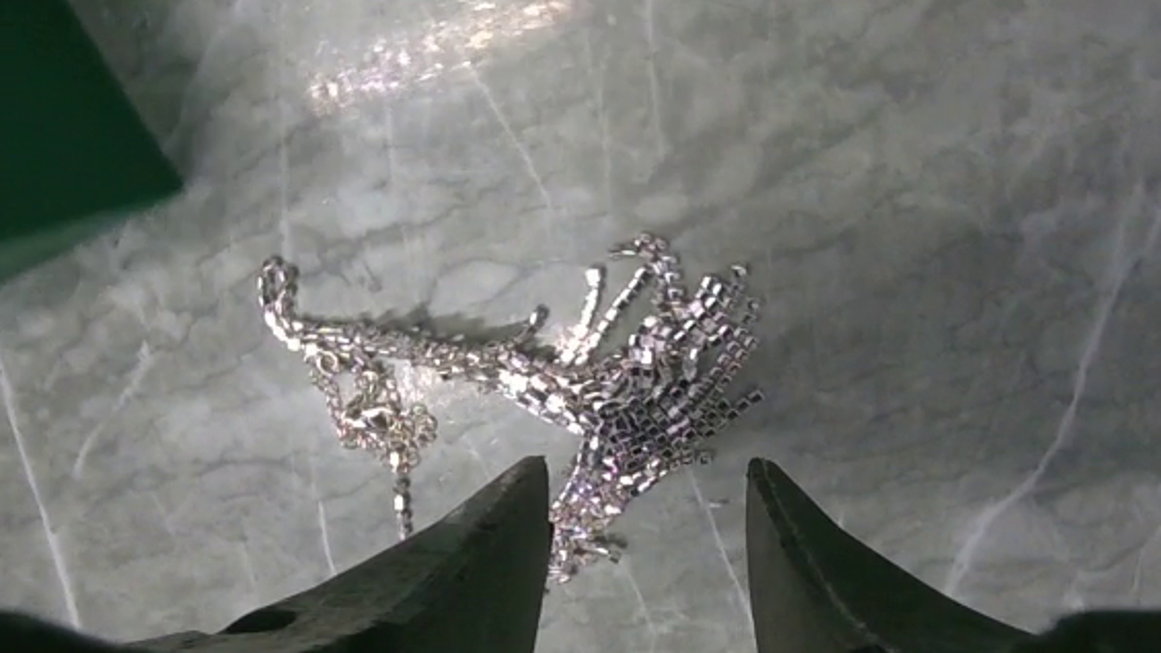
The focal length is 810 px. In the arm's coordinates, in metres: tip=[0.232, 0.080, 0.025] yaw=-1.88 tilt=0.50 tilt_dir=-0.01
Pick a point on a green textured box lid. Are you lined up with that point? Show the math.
Green textured box lid: at (85, 163)
Spot straight below the gripper: (660, 438)
Gap right in the image ≈ -0.098 m
Gap up in the image ≈ 0.056 m
Image right, in the arm's axes = (cos(yaw), sin(yaw)) = (cos(-1.88), sin(-1.88)) = (-0.304, -0.953)
Image up, in the arm's axes = (-sin(yaw), cos(yaw)) = (0.953, -0.304)
Move = gap right × image right + gap up × image up = -0.098 × (-0.304, -0.953) + 0.056 × (0.953, -0.304) = (0.083, 0.076) m
New position = tip + move = (0.232, 0.080) + (0.083, 0.076) = (0.315, 0.156) m
Distance to move = √(0.083² + 0.076²) = 0.113 m
Lined up (within 0.02 m)? 0.113 ≥ 0.02, so no
